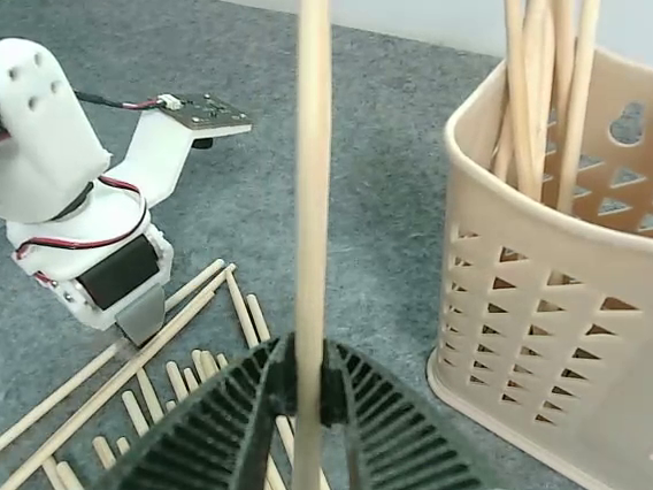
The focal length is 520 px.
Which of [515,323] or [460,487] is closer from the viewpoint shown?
[460,487]

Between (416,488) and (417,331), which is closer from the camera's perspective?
(416,488)

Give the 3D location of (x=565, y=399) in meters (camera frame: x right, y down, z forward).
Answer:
(0.090, 0.058, 0.192)

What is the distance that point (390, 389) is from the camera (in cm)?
10.6

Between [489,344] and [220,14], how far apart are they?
0.461m

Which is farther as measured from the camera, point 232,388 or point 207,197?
point 207,197

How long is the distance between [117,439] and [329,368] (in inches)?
7.49

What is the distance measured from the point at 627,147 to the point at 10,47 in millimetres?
210

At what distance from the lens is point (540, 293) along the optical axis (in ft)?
0.515

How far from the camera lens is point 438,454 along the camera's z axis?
3.43 inches

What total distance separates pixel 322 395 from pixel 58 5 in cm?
61.2

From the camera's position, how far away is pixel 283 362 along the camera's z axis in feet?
0.385

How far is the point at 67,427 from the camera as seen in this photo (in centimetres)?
26.5

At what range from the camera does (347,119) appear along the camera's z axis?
1.335ft

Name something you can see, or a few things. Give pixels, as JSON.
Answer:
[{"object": "upright chopstick", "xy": [314, 146]}]

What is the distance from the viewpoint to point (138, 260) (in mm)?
231

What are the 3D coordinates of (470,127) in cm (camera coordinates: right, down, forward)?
(4.4, -3.6, 15.8)

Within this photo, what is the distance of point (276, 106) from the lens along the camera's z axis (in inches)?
16.73
